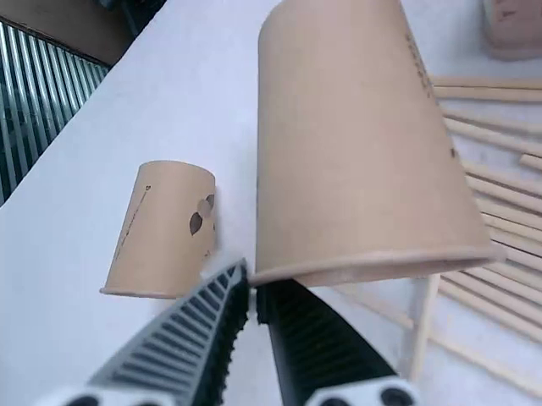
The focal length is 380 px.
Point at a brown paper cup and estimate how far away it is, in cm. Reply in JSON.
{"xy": [166, 238], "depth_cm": 22.5}
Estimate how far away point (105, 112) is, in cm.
37.3
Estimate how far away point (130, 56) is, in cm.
36.4
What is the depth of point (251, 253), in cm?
25.6
